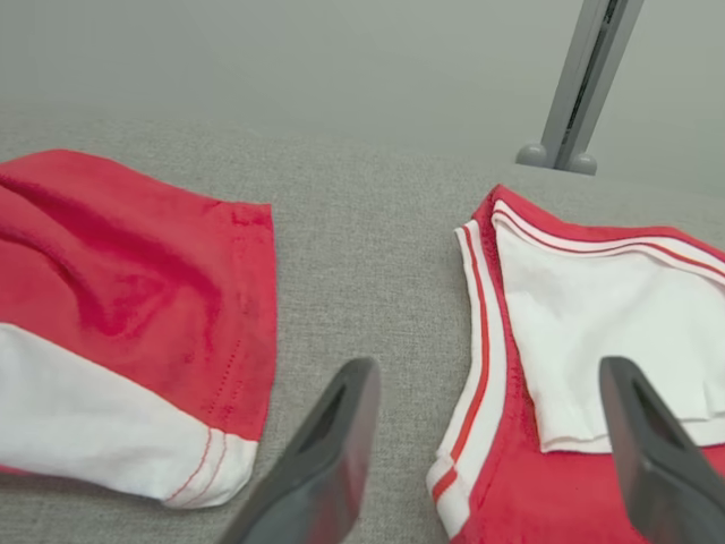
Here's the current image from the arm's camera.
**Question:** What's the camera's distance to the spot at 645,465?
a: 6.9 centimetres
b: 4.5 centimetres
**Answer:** a: 6.9 centimetres

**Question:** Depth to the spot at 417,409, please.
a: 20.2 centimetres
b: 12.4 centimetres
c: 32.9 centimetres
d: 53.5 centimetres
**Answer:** a: 20.2 centimetres

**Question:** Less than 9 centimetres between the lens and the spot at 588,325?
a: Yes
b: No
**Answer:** b: No

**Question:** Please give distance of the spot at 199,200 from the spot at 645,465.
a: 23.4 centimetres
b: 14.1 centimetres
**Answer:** a: 23.4 centimetres

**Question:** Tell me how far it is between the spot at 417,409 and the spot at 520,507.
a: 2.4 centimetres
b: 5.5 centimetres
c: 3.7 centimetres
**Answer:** b: 5.5 centimetres

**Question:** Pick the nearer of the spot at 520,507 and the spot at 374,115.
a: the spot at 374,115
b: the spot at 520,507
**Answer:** b: the spot at 520,507

